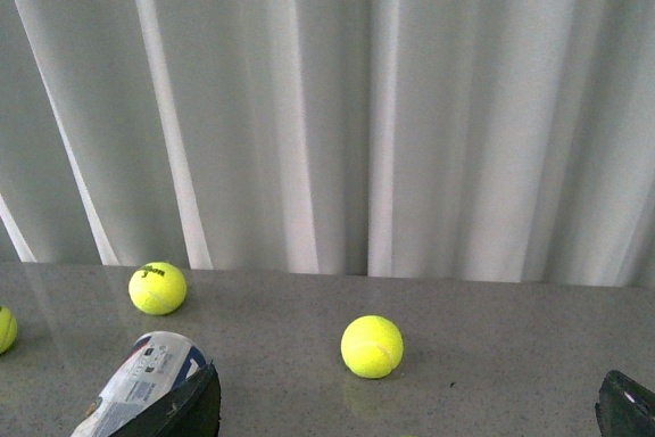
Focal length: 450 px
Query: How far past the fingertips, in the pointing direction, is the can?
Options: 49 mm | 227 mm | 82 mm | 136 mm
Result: 227 mm
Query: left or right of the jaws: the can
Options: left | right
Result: left
